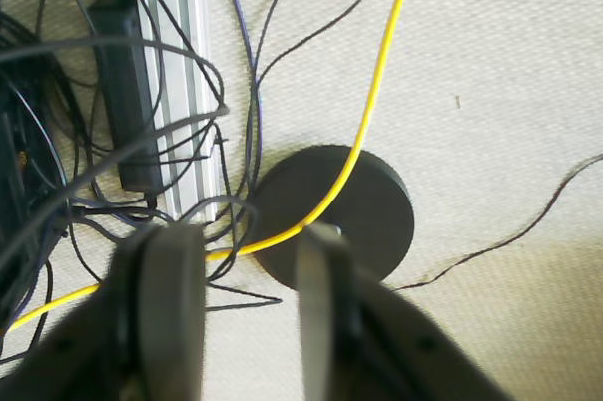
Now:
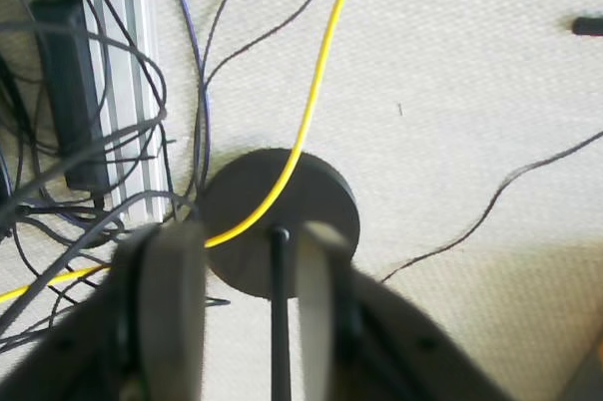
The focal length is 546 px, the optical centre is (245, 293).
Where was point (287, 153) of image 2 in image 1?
[343, 149]
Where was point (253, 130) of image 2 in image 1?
[305, 126]
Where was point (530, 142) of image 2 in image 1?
[598, 131]
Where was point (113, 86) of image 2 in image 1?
[167, 89]
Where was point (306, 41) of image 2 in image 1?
[361, 34]
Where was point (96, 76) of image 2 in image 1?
[150, 80]
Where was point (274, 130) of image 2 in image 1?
[326, 126]
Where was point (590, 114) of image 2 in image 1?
out of view
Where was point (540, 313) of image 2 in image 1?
out of view
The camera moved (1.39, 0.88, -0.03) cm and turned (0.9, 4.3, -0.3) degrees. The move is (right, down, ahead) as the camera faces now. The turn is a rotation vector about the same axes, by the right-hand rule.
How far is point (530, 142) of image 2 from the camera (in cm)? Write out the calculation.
Match in image 1: (598, 131)
Lens distortion: small
With the camera's turn undone = (598, 131) rotated by (-0.9, -4.3, 0.3) degrees = (542, 149)
Parallax in x = 542 - 530 = 12 px
Pixels from centre = 542 - 245 = 297 px
Depth = (focal length × move right - pixels from centre × move ahead) / parallax = (546 × 1.39 - 297 × (-0.03)) / 12 = (758.94 - (-8.91)) / 12 = 767.85 / 12 = 64.0 cm
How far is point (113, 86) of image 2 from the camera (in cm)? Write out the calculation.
Match in image 1: (167, 89)
Lens distortion: small
With the camera's turn undone = (167, 89) rotated by (-0.9, -4.3, 0.3) degrees = (126, 96)
Parallax in x = 126 - 113 = 13 px
Pixels from centre = 126 - 245 = -119 px
Depth = (focal length × move right - pixels from centre × move ahead) / parallax = (546 × 1.39 - (-119) × (-0.03)) / 13 = (758.94 - 3.57) / 13 = 755.37 / 13 = 58.1 cm
